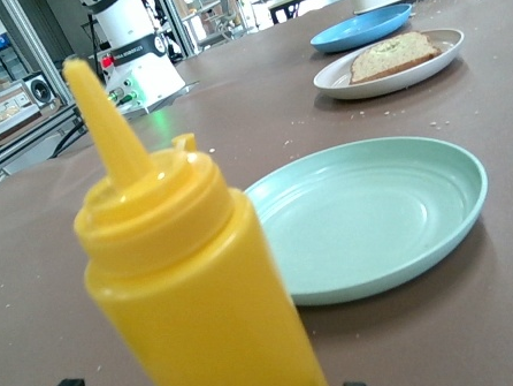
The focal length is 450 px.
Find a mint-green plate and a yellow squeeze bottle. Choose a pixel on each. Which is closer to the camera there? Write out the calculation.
Mint-green plate: at (358, 217), depth ≈ 33.5 cm
Yellow squeeze bottle: at (182, 274), depth ≈ 9.5 cm
Depths: 9.5 < 33.5
Answer: yellow squeeze bottle
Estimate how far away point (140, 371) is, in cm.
28.4
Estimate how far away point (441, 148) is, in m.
0.335
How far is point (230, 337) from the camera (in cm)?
10.5
